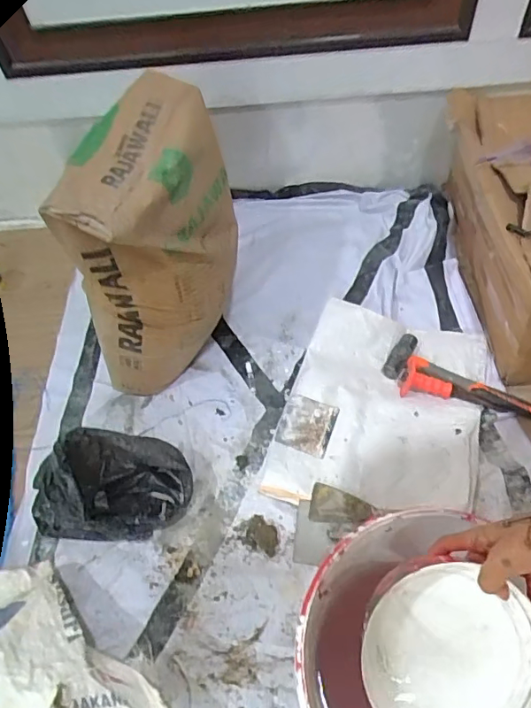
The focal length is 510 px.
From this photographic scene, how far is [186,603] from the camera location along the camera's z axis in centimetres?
86.5

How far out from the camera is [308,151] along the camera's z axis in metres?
1.22

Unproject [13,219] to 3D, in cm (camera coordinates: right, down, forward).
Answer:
(-65.4, -35.1, 132.3)

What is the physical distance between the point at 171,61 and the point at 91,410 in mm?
705

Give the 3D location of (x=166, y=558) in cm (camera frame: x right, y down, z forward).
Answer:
(-17.6, 36.6, 90.9)

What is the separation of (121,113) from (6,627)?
0.77 m

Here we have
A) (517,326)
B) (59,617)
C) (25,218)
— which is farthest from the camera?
(25,218)

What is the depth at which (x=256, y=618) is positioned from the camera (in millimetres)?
853

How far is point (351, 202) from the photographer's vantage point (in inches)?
51.03

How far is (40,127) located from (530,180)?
104.9 centimetres

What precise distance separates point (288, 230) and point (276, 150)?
0.619 ft

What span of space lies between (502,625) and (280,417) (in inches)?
21.70

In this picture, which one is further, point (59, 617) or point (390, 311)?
point (390, 311)

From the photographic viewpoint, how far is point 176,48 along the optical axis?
1.00 m

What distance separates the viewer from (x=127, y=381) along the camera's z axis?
104.5 cm

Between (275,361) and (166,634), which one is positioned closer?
(166,634)

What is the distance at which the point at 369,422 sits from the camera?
1.01 metres

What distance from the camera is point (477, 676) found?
519 millimetres

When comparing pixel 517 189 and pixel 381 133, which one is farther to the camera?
pixel 381 133

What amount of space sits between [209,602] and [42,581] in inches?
10.65

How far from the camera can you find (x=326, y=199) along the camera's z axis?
1.29m

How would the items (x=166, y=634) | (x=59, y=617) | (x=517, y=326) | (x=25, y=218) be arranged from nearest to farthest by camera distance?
(x=59, y=617)
(x=166, y=634)
(x=517, y=326)
(x=25, y=218)

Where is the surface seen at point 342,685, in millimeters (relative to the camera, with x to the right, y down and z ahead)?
(123, 526, 808)
